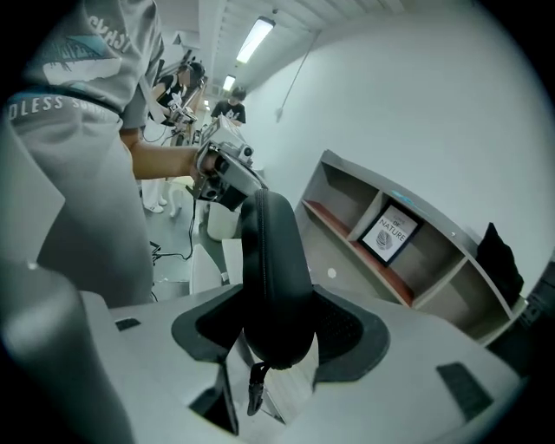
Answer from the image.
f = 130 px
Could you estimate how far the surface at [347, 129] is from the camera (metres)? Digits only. 0.559
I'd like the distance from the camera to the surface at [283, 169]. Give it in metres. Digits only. 1.040
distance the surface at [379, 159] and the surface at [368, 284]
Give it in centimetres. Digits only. 52.1
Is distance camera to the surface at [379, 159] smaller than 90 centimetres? Yes.
